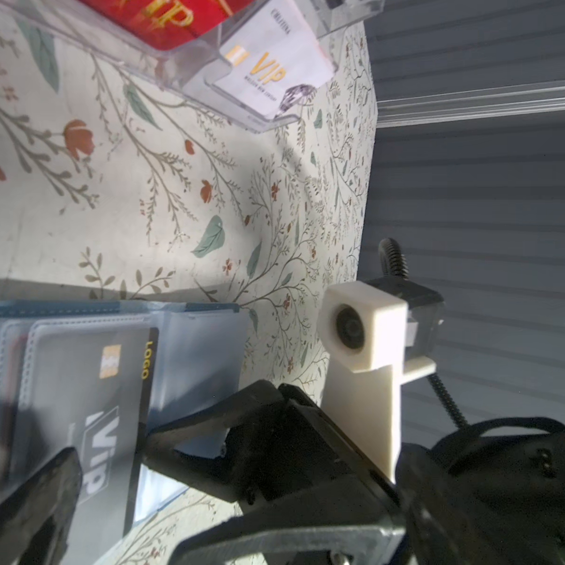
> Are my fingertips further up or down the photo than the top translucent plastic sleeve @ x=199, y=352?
down
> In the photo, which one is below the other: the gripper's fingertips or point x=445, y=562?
point x=445, y=562
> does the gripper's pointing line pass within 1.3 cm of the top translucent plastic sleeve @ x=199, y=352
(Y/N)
N
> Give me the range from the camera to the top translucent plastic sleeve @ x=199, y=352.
17 cm
